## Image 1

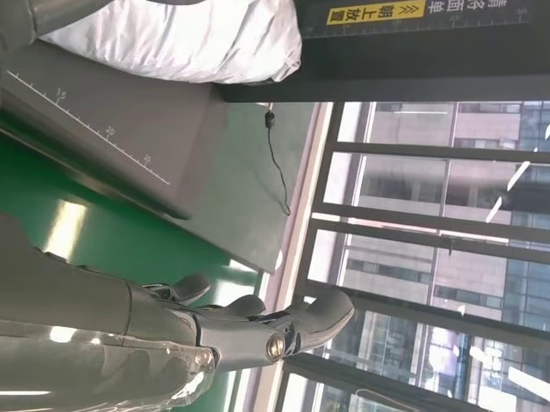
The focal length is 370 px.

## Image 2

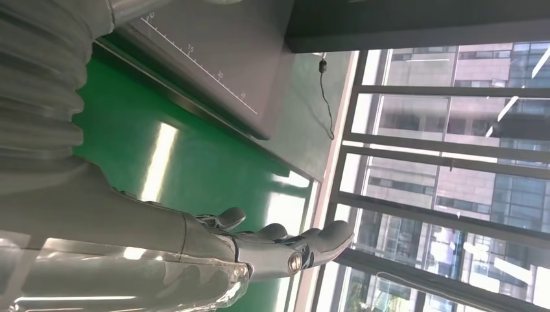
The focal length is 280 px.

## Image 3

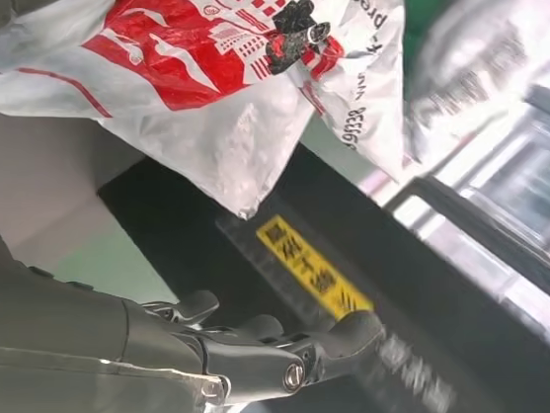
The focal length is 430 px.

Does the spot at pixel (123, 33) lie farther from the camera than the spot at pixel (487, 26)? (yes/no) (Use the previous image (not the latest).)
no
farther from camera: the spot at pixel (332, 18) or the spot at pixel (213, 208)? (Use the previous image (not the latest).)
the spot at pixel (213, 208)
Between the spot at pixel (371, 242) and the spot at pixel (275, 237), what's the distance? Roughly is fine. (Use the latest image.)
0.06m
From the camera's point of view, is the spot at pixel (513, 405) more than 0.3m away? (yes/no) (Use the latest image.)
no
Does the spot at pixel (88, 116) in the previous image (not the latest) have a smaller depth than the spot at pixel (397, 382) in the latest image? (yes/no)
no
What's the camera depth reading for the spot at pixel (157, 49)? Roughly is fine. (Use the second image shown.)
0.25m
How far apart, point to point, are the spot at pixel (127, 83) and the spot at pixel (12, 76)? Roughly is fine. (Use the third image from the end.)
0.09m
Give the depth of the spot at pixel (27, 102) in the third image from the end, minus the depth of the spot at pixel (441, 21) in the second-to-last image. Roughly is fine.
-0.09m
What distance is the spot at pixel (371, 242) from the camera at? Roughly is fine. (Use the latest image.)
0.25m
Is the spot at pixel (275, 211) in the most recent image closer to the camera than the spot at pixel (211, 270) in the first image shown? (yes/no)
yes
